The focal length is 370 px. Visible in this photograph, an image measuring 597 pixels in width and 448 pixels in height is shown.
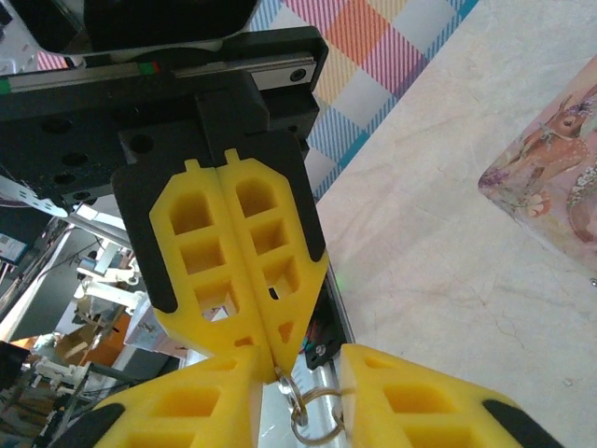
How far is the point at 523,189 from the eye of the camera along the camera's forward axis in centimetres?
24.4

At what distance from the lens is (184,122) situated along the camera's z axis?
0.101 m

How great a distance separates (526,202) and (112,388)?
3872 mm

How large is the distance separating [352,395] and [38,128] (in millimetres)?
96

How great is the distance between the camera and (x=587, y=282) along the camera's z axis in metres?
0.265

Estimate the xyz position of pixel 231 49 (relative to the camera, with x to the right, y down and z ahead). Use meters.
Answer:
(-0.019, -0.053, 0.111)

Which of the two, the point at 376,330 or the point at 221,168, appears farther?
the point at 376,330

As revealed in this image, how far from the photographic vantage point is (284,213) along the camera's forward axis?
0.104 m

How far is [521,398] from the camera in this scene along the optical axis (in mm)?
266

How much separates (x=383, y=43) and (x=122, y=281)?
1.161 m

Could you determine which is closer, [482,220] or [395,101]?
[482,220]

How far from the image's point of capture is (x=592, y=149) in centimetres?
21.7

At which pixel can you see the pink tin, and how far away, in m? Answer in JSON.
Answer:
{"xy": [546, 172], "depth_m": 0.236}

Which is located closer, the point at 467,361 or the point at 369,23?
the point at 467,361

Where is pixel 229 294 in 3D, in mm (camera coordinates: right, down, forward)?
(-18, 19, 101)

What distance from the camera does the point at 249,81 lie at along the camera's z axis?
106mm

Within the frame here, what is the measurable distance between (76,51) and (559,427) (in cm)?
32.1

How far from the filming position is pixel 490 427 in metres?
0.056
